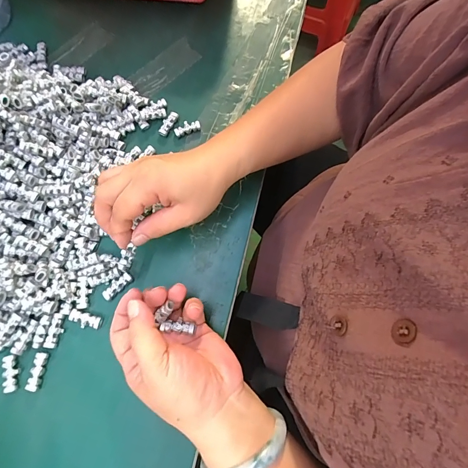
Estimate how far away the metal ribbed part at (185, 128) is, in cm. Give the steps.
Edges: (173, 132), (200, 123)
Actual size ~ 3.2 cm
Apparent size = sqrt((200 - 173)**2 + (132 - 123)**2) = 28 px
Focal length ~ 310 px
Distance = focal length * actual size / apparent size = 310 * 3.2 / 28 = 35.4 cm
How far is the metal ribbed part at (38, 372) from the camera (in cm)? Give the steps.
Edges: (43, 351), (30, 392)
Actual size ~ 3.8 cm
Apparent size = sqrt((43 - 30)**2 + (392 - 351)**2) = 43 px
Distance = focal length * actual size / apparent size = 310 * 3.8 / 43 = 27.4 cm
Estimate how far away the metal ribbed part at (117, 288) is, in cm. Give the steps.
Edges: (103, 298), (130, 274)
Actual size ~ 3.5 cm
Apparent size = sqrt((130 - 103)**2 + (298 - 274)**2) = 36 px
Distance = focal length * actual size / apparent size = 310 * 3.5 / 36 = 30.1 cm
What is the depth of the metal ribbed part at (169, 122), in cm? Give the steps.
Edges: (176, 112), (160, 135)
Actual size ~ 3.2 cm
Apparent size = sqrt((176 - 160)**2 + (135 - 112)**2) = 28 px
Distance = focal length * actual size / apparent size = 310 * 3.2 / 28 = 35.4 cm
